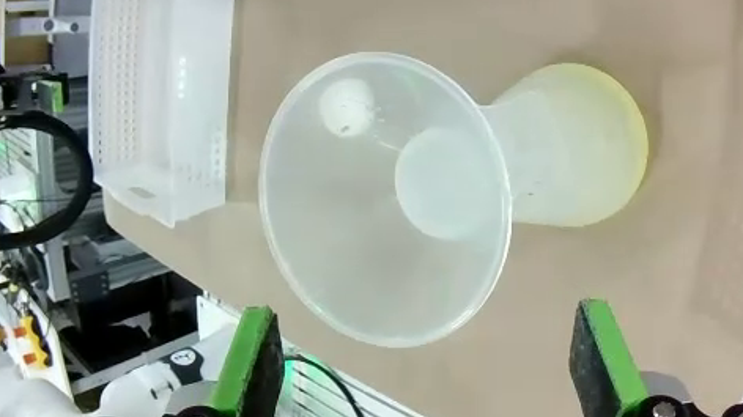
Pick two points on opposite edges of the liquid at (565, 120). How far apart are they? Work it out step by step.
Actual size ≈ 10.4 cm
Endpoints: (549, 65), (594, 222)
Size in the image = sqrt((594 - 549)^2 + (222 - 65)^2) = 163 px
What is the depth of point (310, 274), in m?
0.21
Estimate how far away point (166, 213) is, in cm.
55.9
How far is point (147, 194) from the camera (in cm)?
60.2
